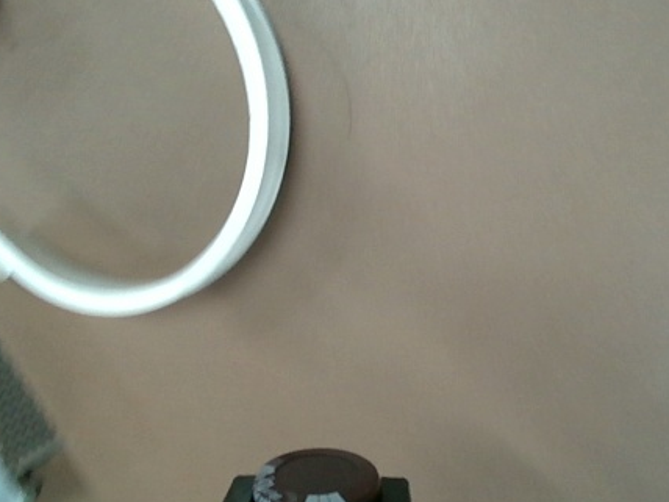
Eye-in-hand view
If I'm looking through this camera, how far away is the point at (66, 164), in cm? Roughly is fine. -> 29 centimeters
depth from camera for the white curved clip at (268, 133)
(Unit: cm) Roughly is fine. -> 23 centimeters
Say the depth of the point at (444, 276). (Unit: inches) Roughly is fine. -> 10 inches
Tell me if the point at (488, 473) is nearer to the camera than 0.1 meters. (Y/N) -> N
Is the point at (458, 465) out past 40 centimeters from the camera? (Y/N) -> N
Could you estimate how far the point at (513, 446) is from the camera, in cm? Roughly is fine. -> 25 centimeters
